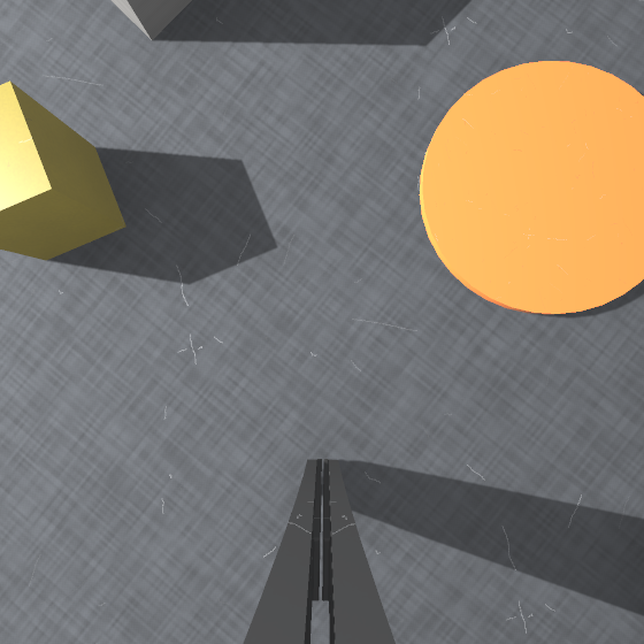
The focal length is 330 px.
> For this image, determine the depth of the block @ <48, 182>. Report lengths in millimeters.
Around 92 mm.
> How far is the block @ <48, 182> to the coaster @ <539, 188>, in millimeters?
Around 154 mm.
> What's the distance to point <273, 308> from the camera position, in millimeters?
Around 122 mm.
> Straight-line distance, point <559, 38> to point <368, 243>, in millimeters?
Around 103 mm.
> I'd like the distance from the camera to the coaster @ <539, 188>. Report lengths in millimeters.
Around 116 mm.
> Quick one: depth of point <368, 243>, in millimeters?
Around 122 mm.
> Tell me the distance from the camera to point <528, 469>. Report lengths in millimeters.
Around 118 mm.
